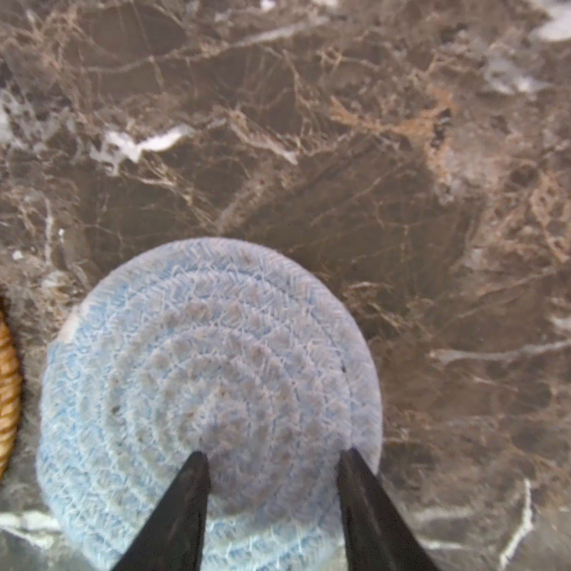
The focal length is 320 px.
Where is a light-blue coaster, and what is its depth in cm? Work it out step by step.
Position in the image: (209, 376)
Edges: (40, 401), (382, 406)
Apparent size = √((382 − 40)² + (406 − 401)²) = 342 px
Actual size ≈ 10.4 cm
Distance = focal length × actual size / apparent size = 320 × 10.4 / 342 = 9.7 cm
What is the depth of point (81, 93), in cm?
10.1
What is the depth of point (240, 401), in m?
0.10
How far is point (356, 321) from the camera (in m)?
0.10
